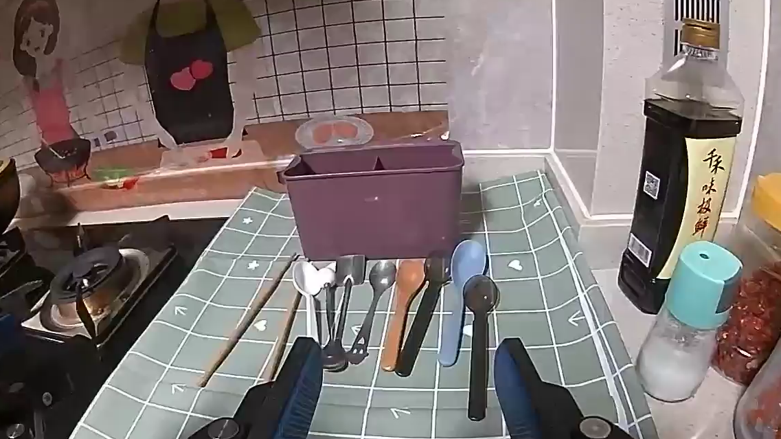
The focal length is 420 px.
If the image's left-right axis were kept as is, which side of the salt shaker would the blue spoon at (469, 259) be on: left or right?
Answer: left
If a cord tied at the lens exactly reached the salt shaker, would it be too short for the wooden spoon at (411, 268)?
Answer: yes
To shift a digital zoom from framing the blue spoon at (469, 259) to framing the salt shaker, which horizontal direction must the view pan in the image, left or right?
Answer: right
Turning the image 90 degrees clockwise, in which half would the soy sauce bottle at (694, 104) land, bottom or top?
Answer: bottom
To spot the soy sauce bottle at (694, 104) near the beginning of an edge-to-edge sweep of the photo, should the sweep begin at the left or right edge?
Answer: right
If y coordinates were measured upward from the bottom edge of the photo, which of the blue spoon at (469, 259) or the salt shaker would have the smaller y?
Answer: the salt shaker
